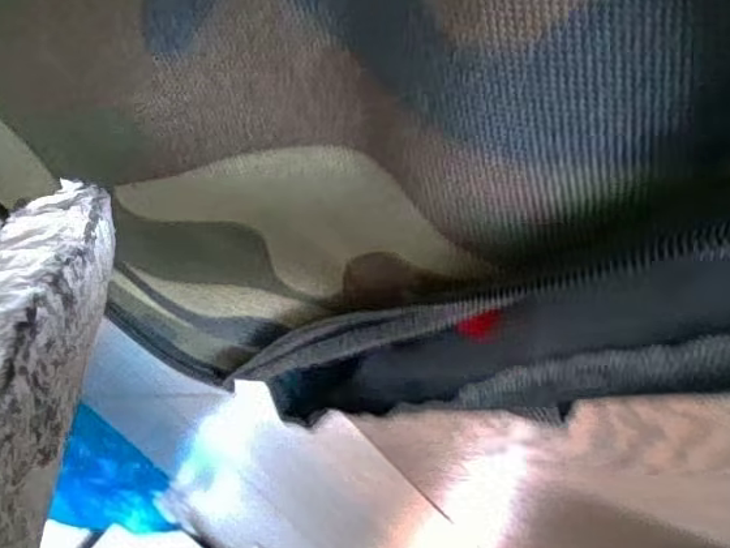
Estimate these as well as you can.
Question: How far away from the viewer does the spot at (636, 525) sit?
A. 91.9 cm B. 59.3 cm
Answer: B

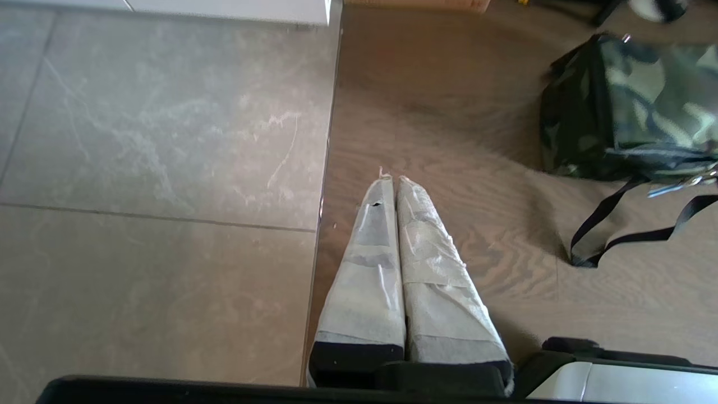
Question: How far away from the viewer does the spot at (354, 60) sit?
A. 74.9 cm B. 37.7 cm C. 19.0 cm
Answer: A

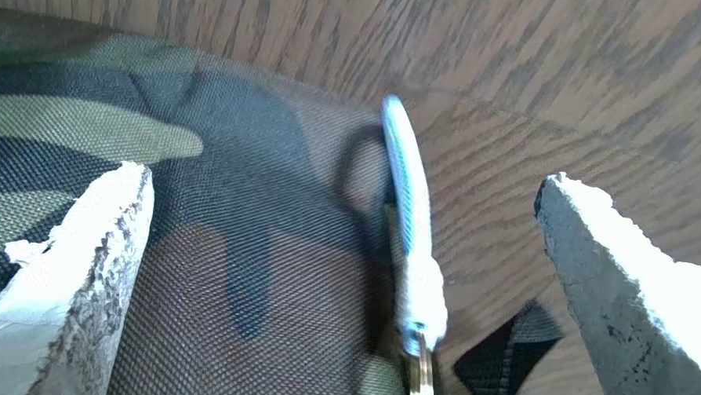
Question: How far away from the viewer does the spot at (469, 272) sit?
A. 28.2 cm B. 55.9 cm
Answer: A

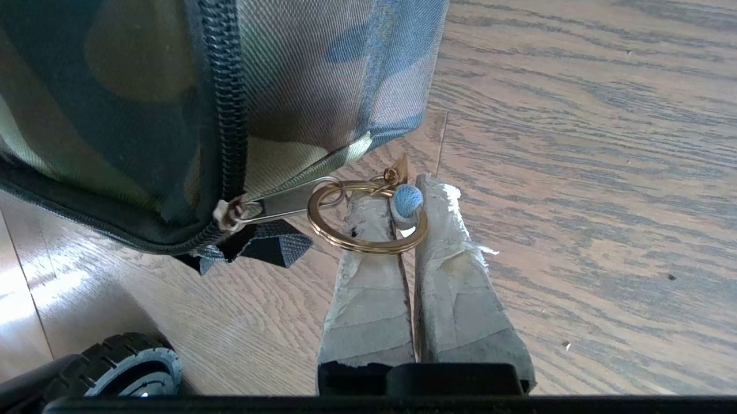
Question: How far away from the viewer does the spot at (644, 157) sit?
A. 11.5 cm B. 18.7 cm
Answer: B

